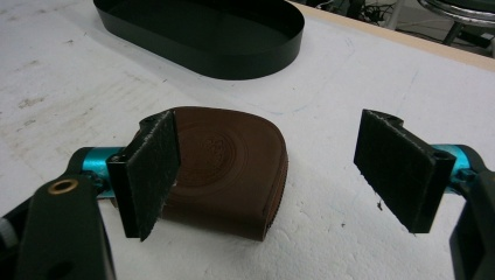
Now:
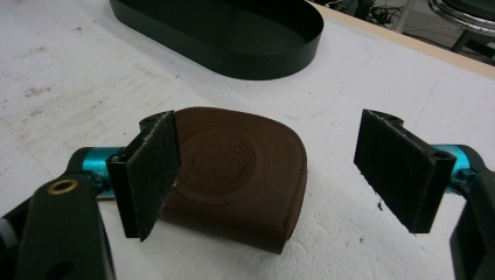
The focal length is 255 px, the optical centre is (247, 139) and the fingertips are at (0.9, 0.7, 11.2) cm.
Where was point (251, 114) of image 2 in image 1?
[234, 111]
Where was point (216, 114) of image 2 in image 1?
[200, 113]
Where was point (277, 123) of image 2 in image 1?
[258, 117]
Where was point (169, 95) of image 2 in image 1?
[157, 98]
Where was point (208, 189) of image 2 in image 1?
[189, 182]
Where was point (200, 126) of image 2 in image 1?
[184, 124]
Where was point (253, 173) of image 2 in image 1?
[234, 165]
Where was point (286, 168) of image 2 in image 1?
[266, 159]
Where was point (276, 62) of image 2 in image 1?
[259, 61]
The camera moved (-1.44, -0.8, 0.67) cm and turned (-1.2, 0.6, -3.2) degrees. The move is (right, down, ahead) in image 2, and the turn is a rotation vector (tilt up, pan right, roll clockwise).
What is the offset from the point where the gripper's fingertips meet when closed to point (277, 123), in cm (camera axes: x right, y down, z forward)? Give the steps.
Same point in image 1: (258, 117)
Lens distortion: small
Without the rotation = (258, 117) rotated by (1.2, -0.6, 3.2) degrees = (257, 112)
Shift in x = 257 − 277 = -20 px
Pixels from centre = 257 − 247 = 10 px
Depth = (focal length × move right − pixels from centre × move ahead) / shift = (255 × (-1.44) − 10 × 0.67) / (-20) = (-367.2 − 6.7) / (-20) = -373.9 / (-20) = 18.7 cm
Right of the camera = (x − centre x) × depth / focal length = (277 − 247) × 18.7 / 255 = 2.2 cm
Down from the camera = (y − centre y) × depth / focal length = (123 − 139) × 18.7 / 255 = -1.2 cm
From the fingertips = (right, down, depth) − fingertips = (2.2, -1.2, 18.7) − (0.9, 0.7, 11.2) = (1.3, -1.9, 7.5) cm
Between the fingers? no
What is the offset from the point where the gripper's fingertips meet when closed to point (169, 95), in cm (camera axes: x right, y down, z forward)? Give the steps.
Same point in image 1: (157, 98)
Lens distortion: small
Without the rotation = (157, 98) rotated by (1.2, -0.6, 3.2) degrees = (156, 87)
Shift in x = 156 − 169 = -13 px
Pixels from centre = 156 − 247 = -91 px
Depth = (focal length × move right − pixels from centre × move ahead) / shift = (255 × (-1.44) − (-91) × 0.67) / (-13) = (-367.2 − (-60.97)) / (-13) = -306.23 / (-13) = 23.6 cm
Right of the camera = (x − centre x) × depth / focal length = (169 − 247) × 23.6 / 255 = -7.2 cm
Down from the camera = (y − centre y) × depth / focal length = (95 − 139) × 23.6 / 255 = -4.1 cm
From the fingertips = (right, down, depth) − fingertips = (-7.2, -4.1, 23.6) − (0.9, 0.7, 11.2) = (-8.1, -4.8, 12.4) cm
Between the fingers? no
